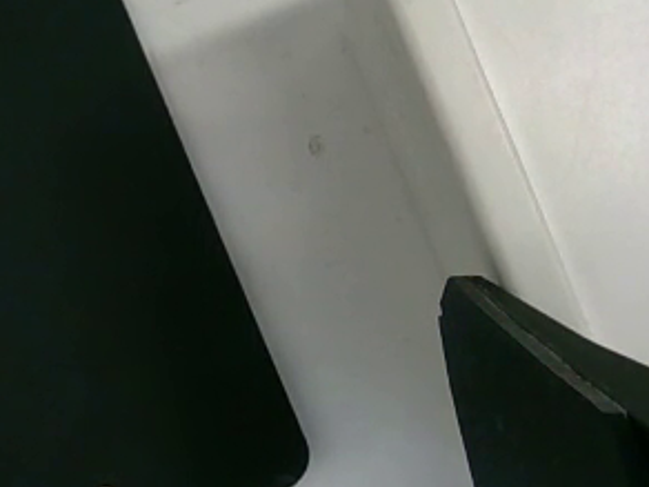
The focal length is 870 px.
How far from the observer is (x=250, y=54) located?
0.955ft

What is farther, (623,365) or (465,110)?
(465,110)

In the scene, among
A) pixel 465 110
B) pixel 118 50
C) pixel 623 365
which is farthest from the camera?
pixel 118 50

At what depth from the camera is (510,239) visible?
138 millimetres

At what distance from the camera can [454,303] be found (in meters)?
0.148

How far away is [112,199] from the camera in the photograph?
29.0cm

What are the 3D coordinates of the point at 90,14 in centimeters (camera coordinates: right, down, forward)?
(-8.0, -7.8, 28.6)

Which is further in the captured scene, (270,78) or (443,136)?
(270,78)

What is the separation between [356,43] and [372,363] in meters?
0.107

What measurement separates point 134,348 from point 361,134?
0.106m

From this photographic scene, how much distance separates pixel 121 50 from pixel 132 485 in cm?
14.9

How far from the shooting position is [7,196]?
290 mm

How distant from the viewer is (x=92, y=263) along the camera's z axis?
29.2 centimetres

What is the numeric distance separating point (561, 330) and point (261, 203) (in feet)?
0.615

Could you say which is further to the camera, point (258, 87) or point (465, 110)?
point (258, 87)

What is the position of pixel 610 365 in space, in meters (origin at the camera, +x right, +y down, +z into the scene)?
(0.033, 0.014, 0.105)

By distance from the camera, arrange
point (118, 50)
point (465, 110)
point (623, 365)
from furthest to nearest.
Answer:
1. point (118, 50)
2. point (465, 110)
3. point (623, 365)

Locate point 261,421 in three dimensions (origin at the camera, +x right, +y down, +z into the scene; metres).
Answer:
(-0.022, 0.060, 0.297)

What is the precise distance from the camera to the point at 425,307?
298 millimetres

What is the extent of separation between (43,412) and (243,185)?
0.105 metres

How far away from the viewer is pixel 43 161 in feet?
0.949

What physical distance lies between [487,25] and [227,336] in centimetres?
18.1

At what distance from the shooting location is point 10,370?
0.295m
